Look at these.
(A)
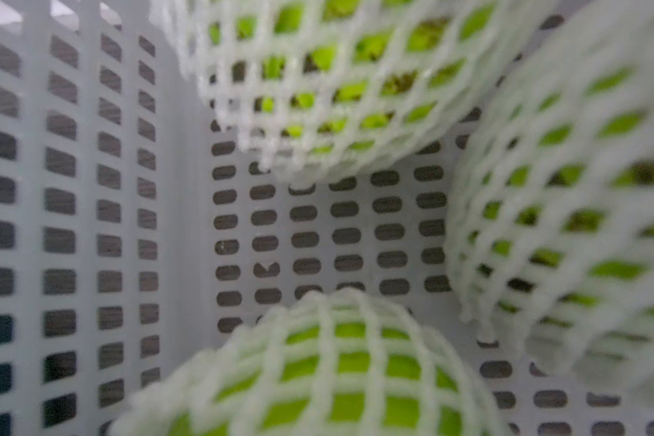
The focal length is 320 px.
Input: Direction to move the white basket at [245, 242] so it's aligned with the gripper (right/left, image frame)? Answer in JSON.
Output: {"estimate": "right"}
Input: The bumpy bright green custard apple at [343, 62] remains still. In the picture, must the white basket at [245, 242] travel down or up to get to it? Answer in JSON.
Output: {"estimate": "up"}
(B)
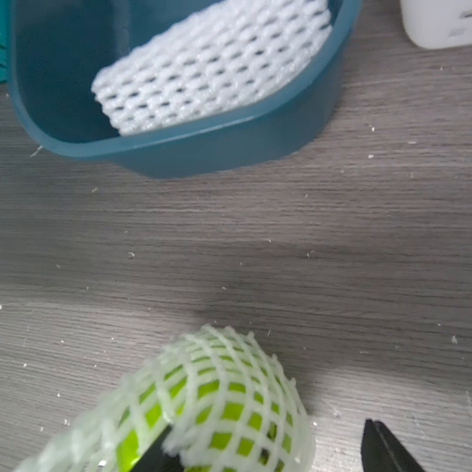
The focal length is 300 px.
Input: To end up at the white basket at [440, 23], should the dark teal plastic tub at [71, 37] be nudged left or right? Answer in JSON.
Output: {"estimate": "right"}
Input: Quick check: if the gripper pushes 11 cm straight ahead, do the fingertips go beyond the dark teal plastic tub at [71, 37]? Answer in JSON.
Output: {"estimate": false}
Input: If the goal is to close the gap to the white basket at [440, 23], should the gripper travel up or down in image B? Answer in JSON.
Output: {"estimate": "up"}
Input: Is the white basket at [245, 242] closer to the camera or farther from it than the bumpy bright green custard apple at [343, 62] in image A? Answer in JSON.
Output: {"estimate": "farther"}
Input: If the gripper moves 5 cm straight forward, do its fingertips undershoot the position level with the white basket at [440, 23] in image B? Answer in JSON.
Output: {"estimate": true}
